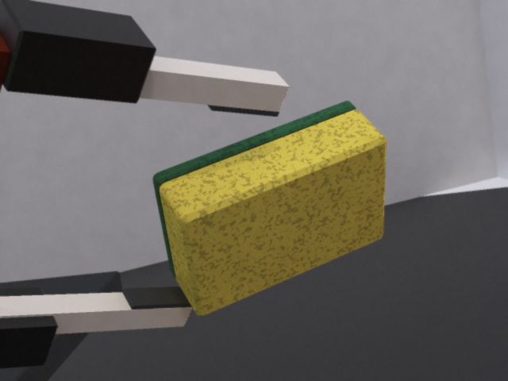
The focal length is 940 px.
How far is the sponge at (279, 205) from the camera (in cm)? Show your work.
Real size ≈ 9.8 cm
Edge pixels: (166, 249), (385, 166)
Apparent size = sqrt((385 - 166)^2 + (249 - 166)^2) = 234 px
Distance = focal length * real size / apparent size = 940 * 9.8 / 234 = 39.4 cm
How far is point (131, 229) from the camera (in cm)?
399.5
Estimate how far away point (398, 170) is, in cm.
436.3
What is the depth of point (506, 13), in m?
4.17
